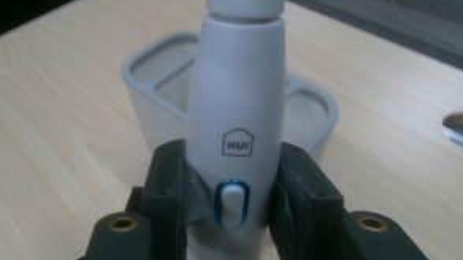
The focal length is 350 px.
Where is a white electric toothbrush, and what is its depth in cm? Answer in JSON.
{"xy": [235, 103], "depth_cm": 8.0}
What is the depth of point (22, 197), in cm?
32.8
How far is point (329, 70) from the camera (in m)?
0.399
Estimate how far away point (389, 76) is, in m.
0.384
